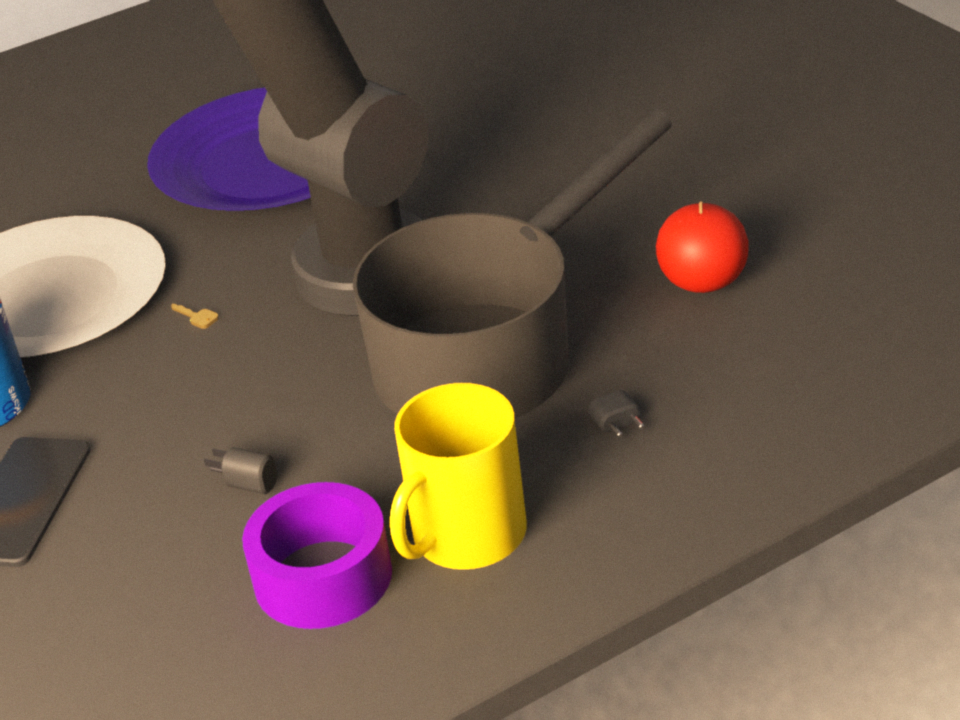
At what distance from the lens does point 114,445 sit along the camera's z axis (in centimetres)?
144.1

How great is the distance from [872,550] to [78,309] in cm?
105.6

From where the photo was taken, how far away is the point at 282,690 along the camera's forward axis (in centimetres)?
121.2

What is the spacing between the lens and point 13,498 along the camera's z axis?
4.556 ft

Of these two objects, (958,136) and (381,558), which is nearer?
(381,558)

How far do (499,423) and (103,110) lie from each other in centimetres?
79.3

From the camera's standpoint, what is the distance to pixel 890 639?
205.2 centimetres

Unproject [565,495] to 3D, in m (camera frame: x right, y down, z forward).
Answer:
(0.065, 0.102, 1.338)

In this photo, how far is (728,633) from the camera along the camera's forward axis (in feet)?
6.84

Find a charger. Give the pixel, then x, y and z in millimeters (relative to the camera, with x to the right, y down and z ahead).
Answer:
(615,412), at (105, 41, 1379)

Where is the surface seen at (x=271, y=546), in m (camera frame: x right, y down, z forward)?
(-0.152, 0.136, 1.293)

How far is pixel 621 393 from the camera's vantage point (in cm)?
139.5

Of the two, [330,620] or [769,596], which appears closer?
[330,620]

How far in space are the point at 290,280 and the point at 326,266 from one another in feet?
0.21

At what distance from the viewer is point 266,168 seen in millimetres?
1752

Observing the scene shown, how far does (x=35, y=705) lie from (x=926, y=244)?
838 millimetres

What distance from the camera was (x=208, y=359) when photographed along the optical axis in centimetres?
152.0

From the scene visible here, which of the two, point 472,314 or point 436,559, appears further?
point 472,314
